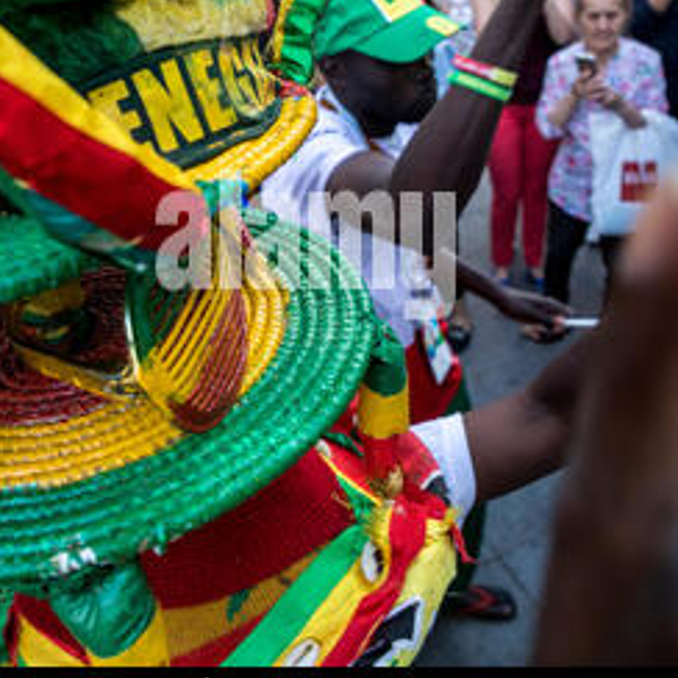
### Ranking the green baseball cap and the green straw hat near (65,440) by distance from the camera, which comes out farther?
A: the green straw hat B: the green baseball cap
B

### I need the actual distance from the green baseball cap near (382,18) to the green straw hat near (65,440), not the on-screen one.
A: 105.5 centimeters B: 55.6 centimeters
A

